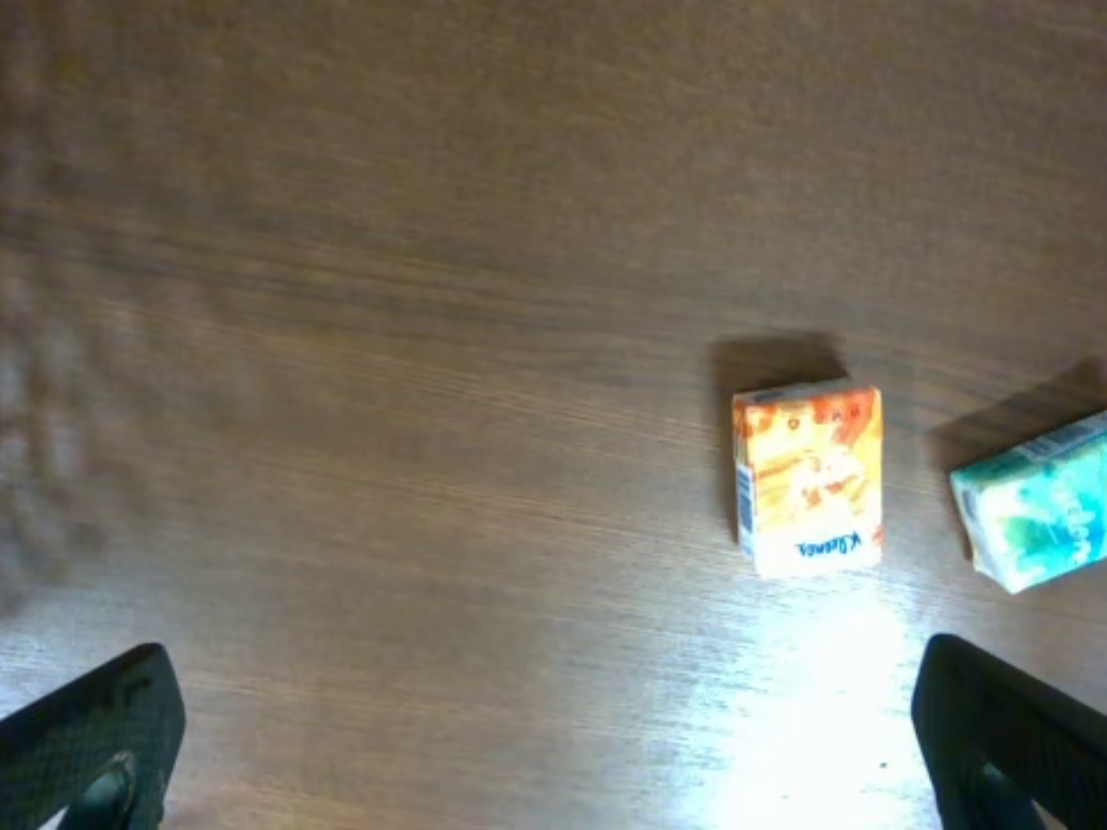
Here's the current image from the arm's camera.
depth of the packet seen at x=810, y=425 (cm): 30
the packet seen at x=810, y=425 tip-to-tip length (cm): 8
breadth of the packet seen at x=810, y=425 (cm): 6
